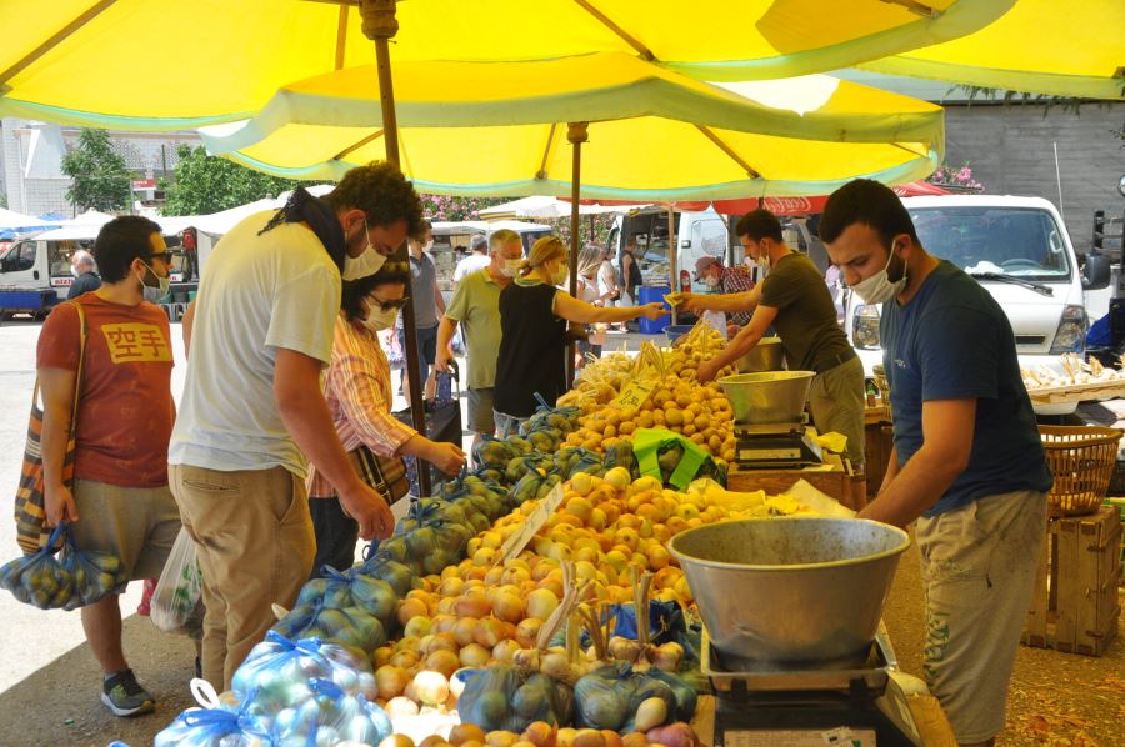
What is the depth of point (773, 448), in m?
4.23
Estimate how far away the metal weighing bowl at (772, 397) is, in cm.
419.1
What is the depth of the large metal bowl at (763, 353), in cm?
696.9
